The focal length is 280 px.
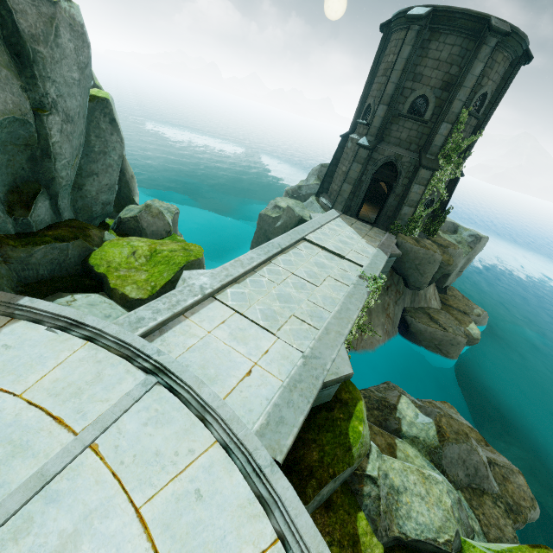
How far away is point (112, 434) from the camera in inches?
161

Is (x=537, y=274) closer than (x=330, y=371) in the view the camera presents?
No

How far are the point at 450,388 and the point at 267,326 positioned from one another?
16.9m

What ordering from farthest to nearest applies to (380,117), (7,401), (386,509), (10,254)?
(380,117) > (10,254) > (386,509) > (7,401)

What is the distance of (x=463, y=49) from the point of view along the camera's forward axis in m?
12.5

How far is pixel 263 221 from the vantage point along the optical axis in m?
19.2

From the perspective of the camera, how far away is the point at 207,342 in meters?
6.10

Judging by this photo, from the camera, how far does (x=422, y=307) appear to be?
696 inches

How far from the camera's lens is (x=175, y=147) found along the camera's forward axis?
77.9 metres

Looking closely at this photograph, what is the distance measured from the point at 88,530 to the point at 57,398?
1941mm

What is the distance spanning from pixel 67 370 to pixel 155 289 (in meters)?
3.28

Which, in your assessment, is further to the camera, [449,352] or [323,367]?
[449,352]

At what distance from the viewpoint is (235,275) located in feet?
26.8

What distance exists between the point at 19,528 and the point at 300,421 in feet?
12.3

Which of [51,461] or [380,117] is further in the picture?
[380,117]

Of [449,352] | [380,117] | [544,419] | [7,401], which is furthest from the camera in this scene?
[544,419]

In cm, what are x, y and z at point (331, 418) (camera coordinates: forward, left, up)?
(644, -128, -331)

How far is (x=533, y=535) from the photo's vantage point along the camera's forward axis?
549 inches

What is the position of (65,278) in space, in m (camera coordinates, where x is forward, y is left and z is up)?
(7.38, 5.64, -0.06)

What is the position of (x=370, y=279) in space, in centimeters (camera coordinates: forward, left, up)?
(999, -339, -11)

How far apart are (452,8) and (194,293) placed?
16.1 meters

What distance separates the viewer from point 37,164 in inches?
271

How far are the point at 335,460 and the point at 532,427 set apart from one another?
28.3 meters
